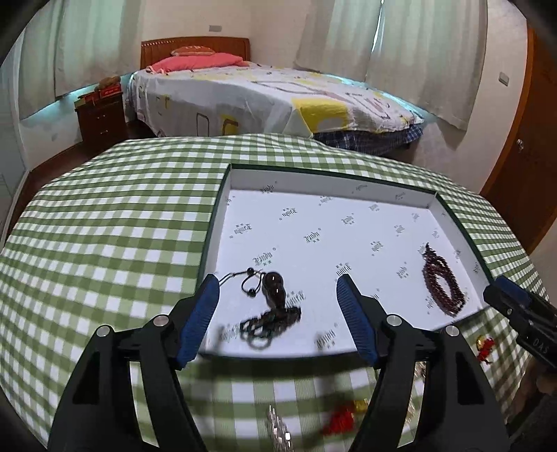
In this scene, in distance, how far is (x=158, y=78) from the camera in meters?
0.927

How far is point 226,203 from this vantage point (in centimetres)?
24.4

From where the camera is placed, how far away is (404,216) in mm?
278

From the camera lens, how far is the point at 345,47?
127.6cm

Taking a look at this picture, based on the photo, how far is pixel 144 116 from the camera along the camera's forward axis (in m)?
1.201

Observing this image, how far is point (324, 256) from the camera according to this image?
0.679 ft

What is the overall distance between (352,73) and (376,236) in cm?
178.6

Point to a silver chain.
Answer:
(279,429)

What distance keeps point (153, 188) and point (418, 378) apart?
1.208 ft

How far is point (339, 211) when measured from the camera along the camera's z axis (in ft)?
0.860

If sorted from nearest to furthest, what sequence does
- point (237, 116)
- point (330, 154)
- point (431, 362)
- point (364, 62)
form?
point (431, 362) < point (330, 154) < point (237, 116) < point (364, 62)

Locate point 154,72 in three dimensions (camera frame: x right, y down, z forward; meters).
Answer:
(-1.077, -1.308, 1.257)

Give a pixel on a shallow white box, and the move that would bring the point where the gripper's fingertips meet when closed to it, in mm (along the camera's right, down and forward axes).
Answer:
(324, 198), offset (59, -69, 146)

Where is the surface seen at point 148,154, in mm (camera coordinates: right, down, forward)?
(-229, -123, 312)

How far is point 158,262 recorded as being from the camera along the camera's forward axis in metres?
0.177

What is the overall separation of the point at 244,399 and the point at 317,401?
0.051 meters

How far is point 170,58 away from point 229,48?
905 mm

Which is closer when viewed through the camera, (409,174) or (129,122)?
(409,174)

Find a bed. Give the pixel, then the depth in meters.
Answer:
(265, 101), 0.468 meters

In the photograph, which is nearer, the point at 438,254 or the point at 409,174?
the point at 438,254

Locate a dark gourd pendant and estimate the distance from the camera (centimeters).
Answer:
[274, 287], 16.1 centimeters

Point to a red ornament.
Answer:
(339,419)
